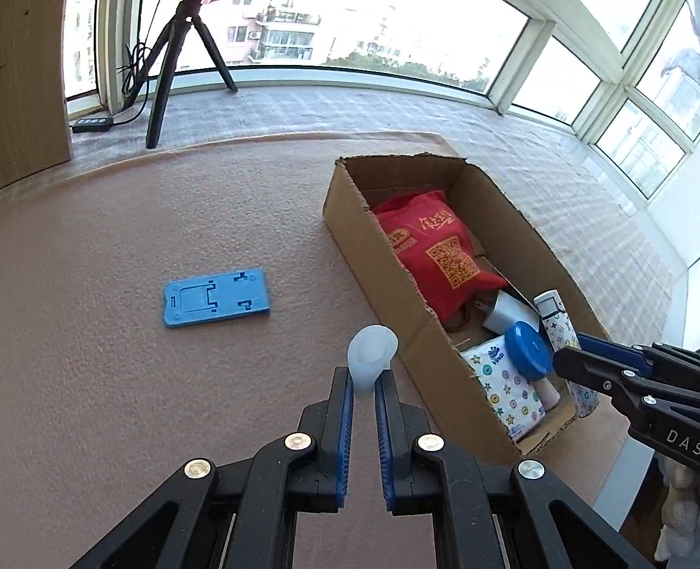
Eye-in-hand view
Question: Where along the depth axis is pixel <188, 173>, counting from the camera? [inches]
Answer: 11.6 inches.

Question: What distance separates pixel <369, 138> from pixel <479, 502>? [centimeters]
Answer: 44.5 centimeters.

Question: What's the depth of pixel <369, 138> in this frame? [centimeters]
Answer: 42.3 centimeters.

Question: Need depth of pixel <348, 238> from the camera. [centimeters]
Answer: 26.2 centimeters.

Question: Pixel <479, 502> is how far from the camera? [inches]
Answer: 2.2 inches.

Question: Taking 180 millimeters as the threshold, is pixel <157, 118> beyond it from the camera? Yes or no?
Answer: Yes.

